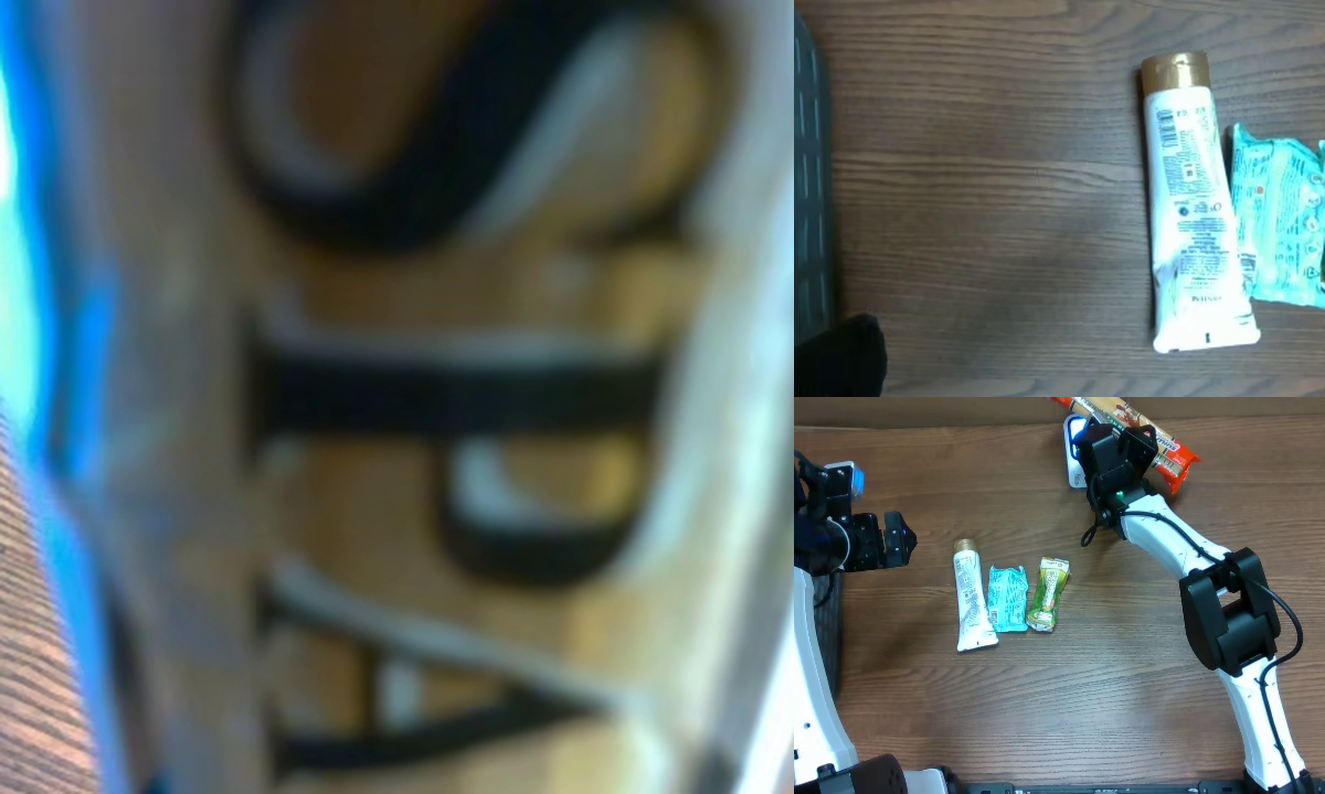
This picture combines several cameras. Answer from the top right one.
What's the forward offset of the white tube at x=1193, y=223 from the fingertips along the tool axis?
21.9 cm
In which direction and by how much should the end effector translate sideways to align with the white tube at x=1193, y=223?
4.3 cm to the right
